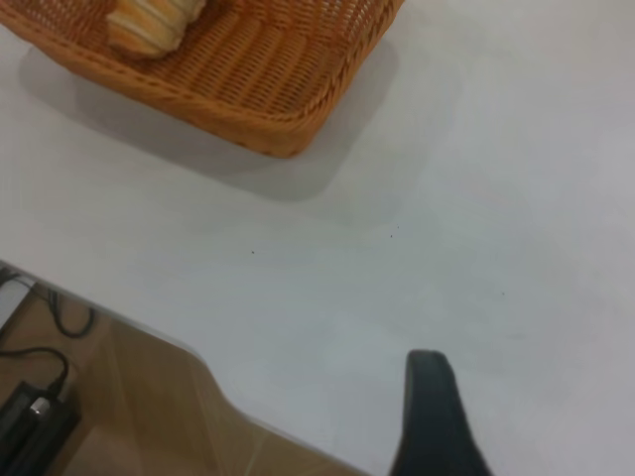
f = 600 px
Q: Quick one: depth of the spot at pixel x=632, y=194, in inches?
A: 19.9
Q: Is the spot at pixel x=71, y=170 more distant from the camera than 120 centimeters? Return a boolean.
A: false
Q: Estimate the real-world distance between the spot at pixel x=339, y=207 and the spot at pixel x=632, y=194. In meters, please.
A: 0.243
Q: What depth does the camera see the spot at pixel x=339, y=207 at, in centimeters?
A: 49.7
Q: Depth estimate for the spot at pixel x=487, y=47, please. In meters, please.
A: 0.580
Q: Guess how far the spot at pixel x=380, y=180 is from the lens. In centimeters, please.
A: 50.9
